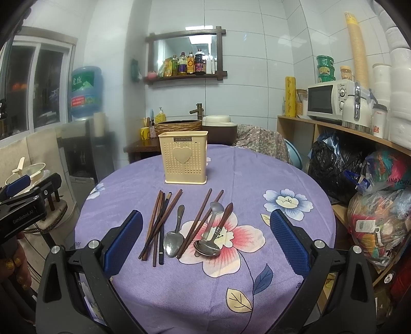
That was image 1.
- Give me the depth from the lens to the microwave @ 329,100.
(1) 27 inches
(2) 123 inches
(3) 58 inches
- (1)
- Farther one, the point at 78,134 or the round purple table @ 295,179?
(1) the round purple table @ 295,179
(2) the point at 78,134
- (2)
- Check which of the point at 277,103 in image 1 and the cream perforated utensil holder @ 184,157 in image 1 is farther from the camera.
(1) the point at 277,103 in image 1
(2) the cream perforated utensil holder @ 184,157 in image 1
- (1)
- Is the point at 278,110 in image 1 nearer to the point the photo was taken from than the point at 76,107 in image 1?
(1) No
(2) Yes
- (1)
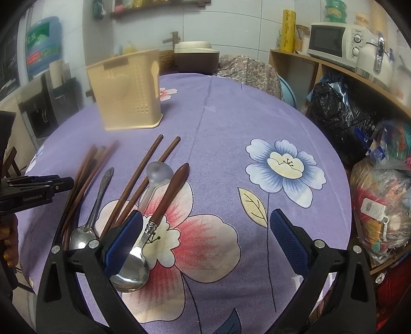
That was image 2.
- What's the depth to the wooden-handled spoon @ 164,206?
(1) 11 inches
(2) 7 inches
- (2)
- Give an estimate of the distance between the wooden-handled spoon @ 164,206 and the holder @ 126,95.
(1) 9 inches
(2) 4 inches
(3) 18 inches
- (1)
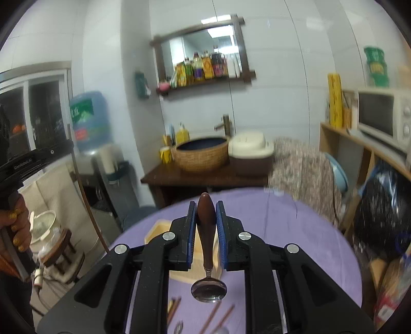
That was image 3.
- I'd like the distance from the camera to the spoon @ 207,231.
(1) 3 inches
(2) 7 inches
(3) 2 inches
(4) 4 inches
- (4)
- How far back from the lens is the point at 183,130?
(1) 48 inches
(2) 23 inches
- (1)
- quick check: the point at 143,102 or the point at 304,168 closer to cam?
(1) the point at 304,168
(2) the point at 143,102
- (1)
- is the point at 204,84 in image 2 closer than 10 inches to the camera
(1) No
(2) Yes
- (1)
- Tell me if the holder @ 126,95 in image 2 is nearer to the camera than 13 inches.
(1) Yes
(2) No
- (1)
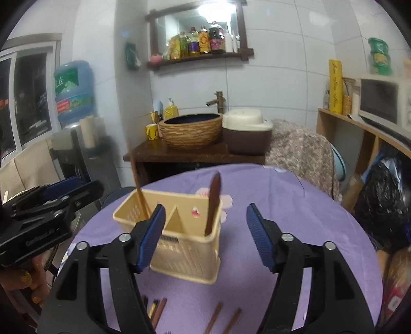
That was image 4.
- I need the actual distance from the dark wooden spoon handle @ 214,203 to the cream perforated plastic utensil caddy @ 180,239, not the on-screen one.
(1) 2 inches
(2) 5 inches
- (1)
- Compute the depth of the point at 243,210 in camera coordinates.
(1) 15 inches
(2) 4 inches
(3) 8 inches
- (1)
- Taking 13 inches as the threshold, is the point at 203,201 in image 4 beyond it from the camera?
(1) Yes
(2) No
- (2)
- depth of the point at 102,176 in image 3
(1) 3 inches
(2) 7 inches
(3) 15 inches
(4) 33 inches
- (4)
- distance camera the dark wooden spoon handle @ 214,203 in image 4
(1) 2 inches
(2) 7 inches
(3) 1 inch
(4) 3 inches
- (2)
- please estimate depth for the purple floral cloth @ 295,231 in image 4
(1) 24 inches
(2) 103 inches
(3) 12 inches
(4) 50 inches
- (3)
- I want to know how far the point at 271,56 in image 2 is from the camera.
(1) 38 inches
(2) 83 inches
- (1)
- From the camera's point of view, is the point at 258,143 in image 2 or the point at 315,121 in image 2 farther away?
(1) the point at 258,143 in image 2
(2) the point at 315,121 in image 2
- (2)
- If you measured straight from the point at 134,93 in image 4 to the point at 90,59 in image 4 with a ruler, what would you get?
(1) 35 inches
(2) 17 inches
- (2)
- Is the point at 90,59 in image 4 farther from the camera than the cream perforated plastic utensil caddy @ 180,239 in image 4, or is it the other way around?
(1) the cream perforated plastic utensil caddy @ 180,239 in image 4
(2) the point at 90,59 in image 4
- (2)
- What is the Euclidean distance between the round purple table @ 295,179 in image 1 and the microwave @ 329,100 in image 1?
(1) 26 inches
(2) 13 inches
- (1)
